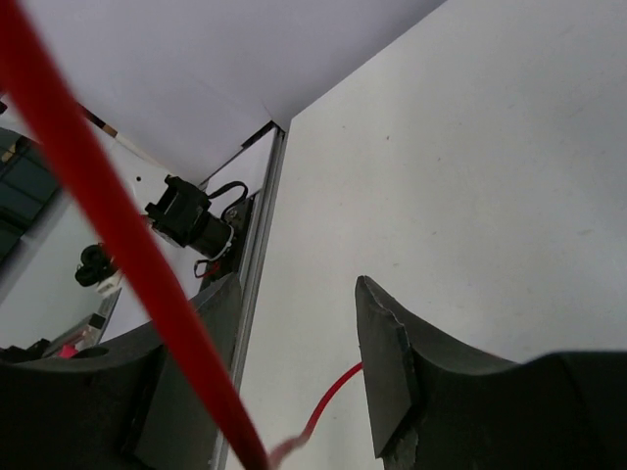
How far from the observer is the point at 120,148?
491 millimetres

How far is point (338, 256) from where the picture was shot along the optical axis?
426mm

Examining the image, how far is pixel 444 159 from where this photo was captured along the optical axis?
392mm

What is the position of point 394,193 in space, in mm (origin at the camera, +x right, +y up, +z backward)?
(88, 52, -418)

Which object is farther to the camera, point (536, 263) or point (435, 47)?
point (435, 47)

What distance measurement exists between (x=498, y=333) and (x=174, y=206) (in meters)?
0.43

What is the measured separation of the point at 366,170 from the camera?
0.48 meters

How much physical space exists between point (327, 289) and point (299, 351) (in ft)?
0.23

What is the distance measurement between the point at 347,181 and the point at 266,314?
19.6 cm

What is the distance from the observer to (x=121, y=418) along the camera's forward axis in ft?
0.19

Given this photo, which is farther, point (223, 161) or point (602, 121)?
point (223, 161)

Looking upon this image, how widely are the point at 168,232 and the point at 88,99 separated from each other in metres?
0.46

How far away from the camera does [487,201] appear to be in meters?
0.33

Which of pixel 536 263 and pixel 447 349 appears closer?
pixel 447 349

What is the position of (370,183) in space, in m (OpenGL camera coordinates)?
(0.068, 0.068, -0.458)

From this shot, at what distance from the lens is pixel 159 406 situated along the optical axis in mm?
71

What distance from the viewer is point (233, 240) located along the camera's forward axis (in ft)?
1.98
